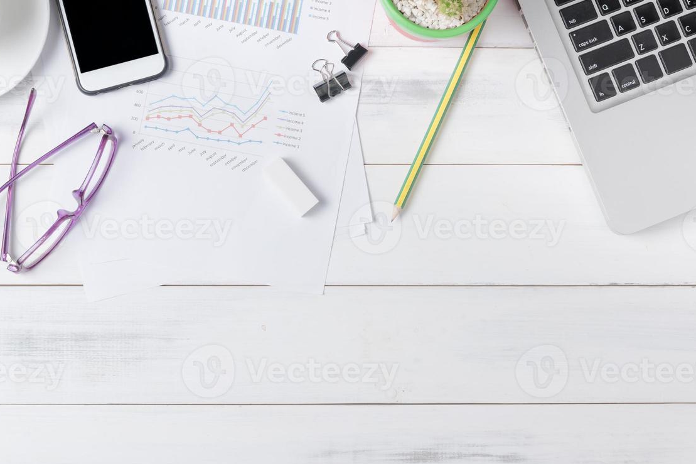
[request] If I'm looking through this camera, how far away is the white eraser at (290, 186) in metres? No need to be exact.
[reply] 0.59 meters.
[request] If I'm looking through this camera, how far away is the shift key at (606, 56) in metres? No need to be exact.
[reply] 0.57 meters.
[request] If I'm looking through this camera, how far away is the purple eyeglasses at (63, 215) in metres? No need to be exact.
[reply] 0.58 meters.
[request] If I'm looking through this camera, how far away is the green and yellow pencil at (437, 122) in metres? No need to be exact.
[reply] 0.60 meters.
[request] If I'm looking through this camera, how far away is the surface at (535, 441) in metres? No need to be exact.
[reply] 0.61 meters.
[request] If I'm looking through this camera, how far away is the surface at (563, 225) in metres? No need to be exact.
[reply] 0.61 meters.
